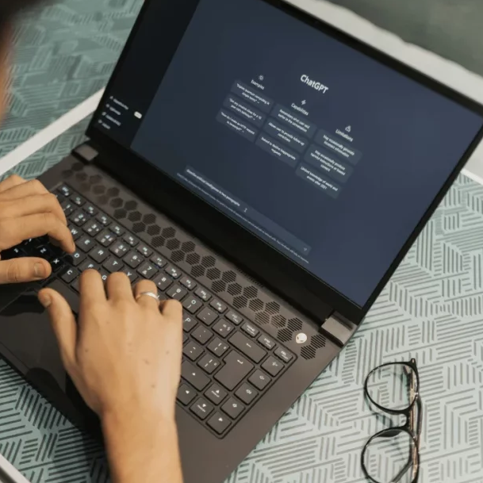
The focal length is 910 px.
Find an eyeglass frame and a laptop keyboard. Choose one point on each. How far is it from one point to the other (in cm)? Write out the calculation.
Eyeglass frame: pixel (407, 427), depth ≈ 87.7 cm
Laptop keyboard: pixel (207, 320), depth ≈ 92.2 cm
Gap across the image ≈ 21.5 cm
Depth gap = 92.2 - 87.7 = 4.5 cm
Distance = √(gap across the image² + depth gap²) = √(21.5² + 4.5²) = 22.0 cm
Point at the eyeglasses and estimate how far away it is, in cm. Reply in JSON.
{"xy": [396, 441], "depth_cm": 87.5}
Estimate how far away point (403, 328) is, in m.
0.950
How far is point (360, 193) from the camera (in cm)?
87.5
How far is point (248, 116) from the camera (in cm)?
92.6
